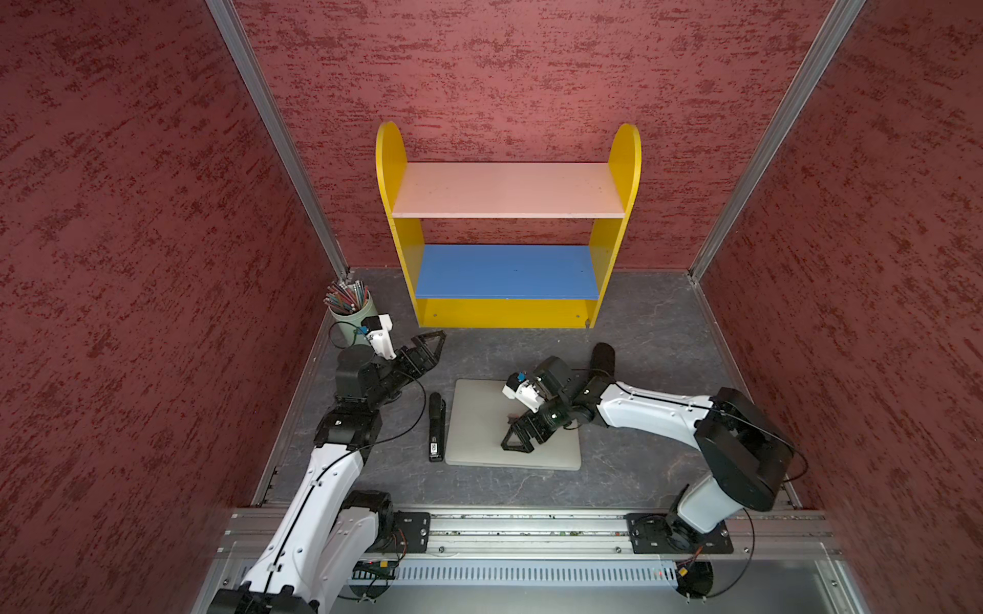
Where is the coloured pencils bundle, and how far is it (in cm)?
(347, 298), 98.5 cm
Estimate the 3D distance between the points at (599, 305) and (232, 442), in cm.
90.1
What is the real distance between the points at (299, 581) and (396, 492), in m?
0.414
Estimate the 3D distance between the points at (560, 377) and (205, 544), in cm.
74.7
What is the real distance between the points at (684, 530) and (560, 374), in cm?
34.1
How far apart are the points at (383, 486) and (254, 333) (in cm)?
44.8
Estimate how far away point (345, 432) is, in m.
0.554
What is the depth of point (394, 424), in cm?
90.0
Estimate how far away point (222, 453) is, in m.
0.745
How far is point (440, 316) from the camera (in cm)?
110.0
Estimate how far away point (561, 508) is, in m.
0.806
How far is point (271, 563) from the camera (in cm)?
41.5
